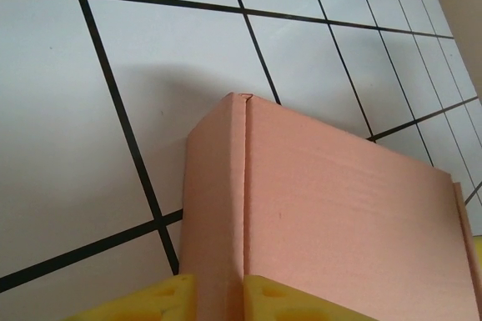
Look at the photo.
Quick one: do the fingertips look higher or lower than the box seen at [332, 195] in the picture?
lower
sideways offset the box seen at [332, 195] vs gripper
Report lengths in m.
0.044 right
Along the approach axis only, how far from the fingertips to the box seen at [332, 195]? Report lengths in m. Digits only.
0.040
